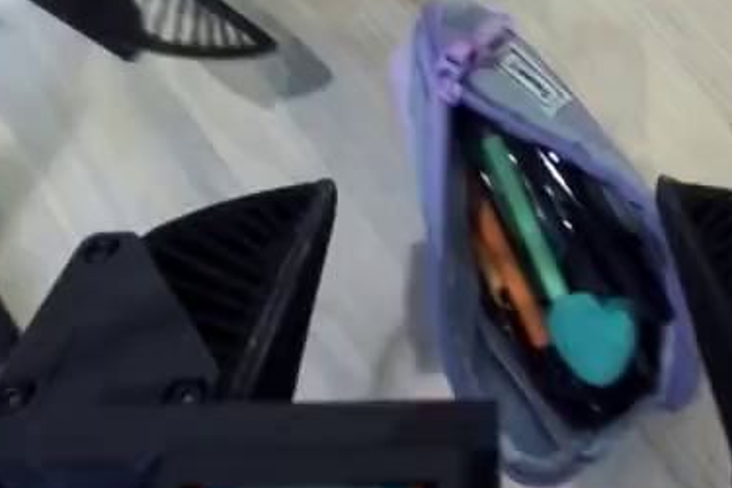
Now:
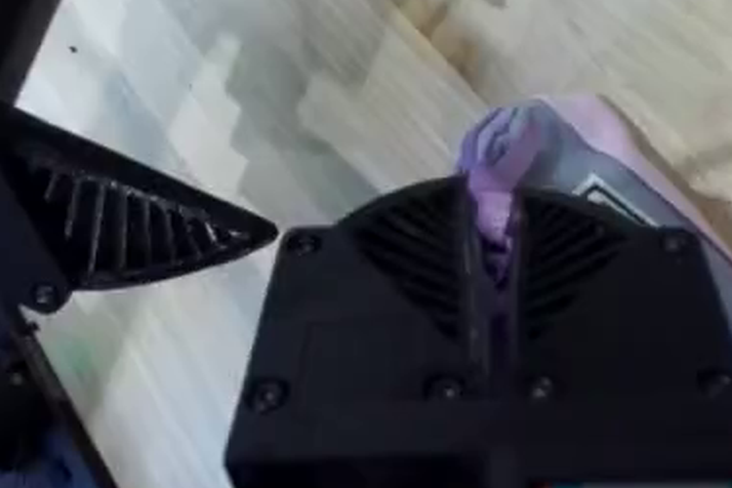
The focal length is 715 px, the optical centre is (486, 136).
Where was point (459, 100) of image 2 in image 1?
[395, 3]
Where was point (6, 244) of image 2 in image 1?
[97, 10]
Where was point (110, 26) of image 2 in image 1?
out of view
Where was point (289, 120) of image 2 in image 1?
out of view
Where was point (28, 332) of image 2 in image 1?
out of view
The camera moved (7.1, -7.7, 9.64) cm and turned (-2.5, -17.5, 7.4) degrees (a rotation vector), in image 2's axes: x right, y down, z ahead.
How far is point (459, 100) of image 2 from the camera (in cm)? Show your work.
Same point in image 1: (395, 3)
Lens distortion: small
Without the rotation = (395, 3) rotated by (2.5, 17.5, -7.4) degrees = (596, -32)
Parallax in x = 596 - 459 = 137 px
Pixels from centre = 596 - 486 = 110 px
Depth = (focal length × move right - pixels from centre × move ahead) / parallax = (715 × 7.1 - 110 × 9.64) / 137 = (5076.5 - 1060.4) / 137 = 4016.1 / 137 = 29.3 cm
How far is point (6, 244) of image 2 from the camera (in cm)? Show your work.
Same point in image 1: (97, 10)
Lens distortion: small
Without the rotation = (97, 10) rotated by (2.5, 17.5, -7.4) degrees = (331, 26)
Parallax in x = 331 - 6 = 325 px
Pixels from centre = 331 - 486 = -155 px
Depth = (focal length × move right - pixels from centre × move ahead) / parallax = (715 × 7.1 - (-155) × 9.64) / 325 = (5076.5 - (-1494.2)) / 325 = 6570.7 / 325 = 20.2 cm
